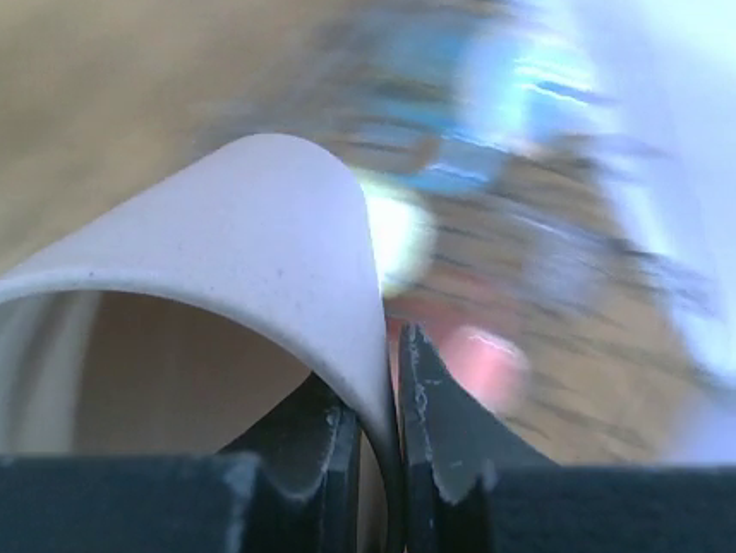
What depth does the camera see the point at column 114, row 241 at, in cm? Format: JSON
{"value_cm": 10.2}
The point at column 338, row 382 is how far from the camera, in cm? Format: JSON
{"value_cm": 9.8}
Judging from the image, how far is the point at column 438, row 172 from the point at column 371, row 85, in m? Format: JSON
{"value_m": 0.085}
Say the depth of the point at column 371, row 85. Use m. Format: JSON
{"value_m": 0.467}
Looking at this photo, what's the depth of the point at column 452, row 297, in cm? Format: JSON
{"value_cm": 53.3}
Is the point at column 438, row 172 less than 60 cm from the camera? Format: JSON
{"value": true}
